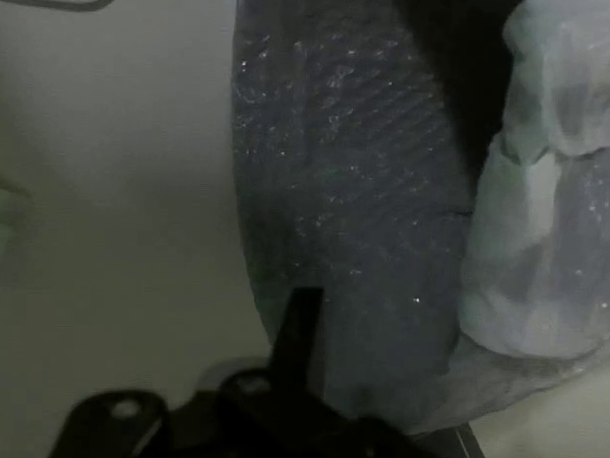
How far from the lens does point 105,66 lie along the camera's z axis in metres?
0.419

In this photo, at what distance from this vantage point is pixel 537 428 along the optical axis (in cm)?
62.2

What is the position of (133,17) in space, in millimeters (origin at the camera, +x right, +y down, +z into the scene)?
(-93, -116, 409)

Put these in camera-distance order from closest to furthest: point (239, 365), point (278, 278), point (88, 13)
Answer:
point (88, 13) → point (278, 278) → point (239, 365)

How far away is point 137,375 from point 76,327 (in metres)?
0.056

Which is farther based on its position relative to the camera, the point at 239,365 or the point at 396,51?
the point at 239,365

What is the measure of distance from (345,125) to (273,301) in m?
0.123

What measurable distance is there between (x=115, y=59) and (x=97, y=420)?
34.2 centimetres

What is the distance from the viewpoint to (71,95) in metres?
0.424

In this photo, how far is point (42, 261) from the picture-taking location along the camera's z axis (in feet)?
1.527

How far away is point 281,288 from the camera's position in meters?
0.459

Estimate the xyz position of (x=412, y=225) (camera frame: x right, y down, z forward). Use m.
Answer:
(0.068, -0.002, 0.448)

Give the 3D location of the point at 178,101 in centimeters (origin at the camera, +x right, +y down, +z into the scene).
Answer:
(-7.3, -7.4, 43.4)

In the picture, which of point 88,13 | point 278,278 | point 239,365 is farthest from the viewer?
point 239,365

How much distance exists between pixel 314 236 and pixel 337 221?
0.018 m

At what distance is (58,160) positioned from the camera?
43.9 cm

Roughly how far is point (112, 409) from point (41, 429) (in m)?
0.454

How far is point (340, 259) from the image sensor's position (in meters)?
0.443

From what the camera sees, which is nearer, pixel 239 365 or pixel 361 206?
pixel 361 206

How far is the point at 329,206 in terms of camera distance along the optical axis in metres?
0.447

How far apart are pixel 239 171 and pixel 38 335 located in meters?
0.172

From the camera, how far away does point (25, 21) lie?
403mm

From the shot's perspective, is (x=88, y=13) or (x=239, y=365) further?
(x=239, y=365)
